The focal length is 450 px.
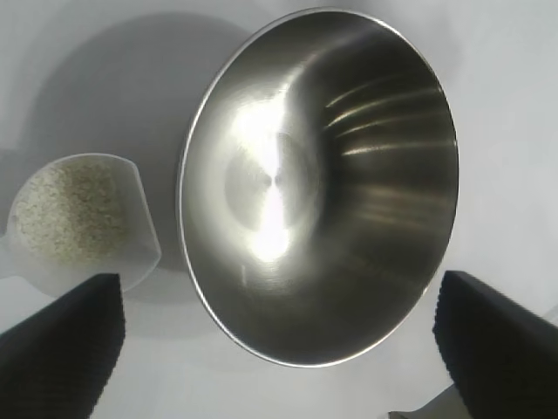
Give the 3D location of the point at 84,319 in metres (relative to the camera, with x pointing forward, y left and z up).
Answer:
(0.101, 0.045, -0.027)

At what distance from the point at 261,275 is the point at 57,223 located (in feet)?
0.467

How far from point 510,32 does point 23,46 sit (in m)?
0.458

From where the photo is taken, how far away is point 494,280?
0.503 meters

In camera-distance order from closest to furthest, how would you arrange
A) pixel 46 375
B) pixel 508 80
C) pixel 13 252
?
pixel 46 375 → pixel 13 252 → pixel 508 80

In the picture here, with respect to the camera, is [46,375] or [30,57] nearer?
[46,375]

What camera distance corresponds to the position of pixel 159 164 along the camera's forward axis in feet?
1.031

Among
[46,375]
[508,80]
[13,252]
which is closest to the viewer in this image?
[46,375]

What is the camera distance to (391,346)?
449 millimetres

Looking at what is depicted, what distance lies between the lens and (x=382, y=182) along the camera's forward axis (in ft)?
1.095

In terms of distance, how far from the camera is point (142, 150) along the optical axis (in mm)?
307

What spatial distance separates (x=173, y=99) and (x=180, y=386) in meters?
0.210

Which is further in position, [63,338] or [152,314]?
[152,314]

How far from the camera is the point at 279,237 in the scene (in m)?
0.348

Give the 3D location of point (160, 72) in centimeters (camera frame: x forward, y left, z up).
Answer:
(31.0, 8.5, 8.6)

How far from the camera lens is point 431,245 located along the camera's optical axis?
308mm

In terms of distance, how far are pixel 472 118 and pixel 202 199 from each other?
0.979 ft

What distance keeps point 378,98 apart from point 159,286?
0.203 metres

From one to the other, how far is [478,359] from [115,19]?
28.9cm

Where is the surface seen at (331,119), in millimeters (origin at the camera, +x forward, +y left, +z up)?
(335, -35, 58)

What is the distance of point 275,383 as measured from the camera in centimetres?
38.3

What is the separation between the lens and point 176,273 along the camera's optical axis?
0.328m

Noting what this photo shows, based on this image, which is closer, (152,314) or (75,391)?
(75,391)
